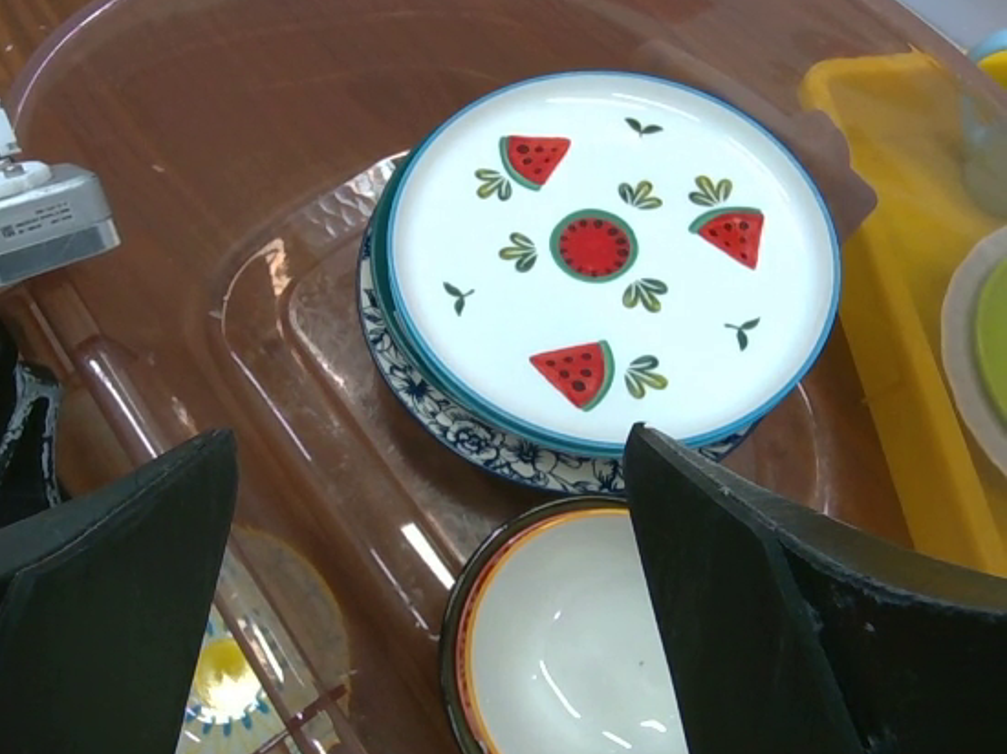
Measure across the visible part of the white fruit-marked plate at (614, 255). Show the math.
Physical size ≈ 20.7 cm
Opposite edges: (390, 291), (834, 232)
Size in the image = sqrt((834 - 390)^2 + (291 - 232)^2) = 448 px
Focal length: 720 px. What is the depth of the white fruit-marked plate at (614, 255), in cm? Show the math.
Distance from the camera = focal length * physical size / size in the image = 720 * 20.7 / 448 = 33.3 cm
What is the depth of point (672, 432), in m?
0.300
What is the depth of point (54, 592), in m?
0.078
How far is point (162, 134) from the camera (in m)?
0.454
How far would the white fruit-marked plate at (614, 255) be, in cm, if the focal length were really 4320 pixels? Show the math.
Distance from the camera = focal length * physical size / size in the image = 4320 * 20.7 / 448 = 199.6 cm
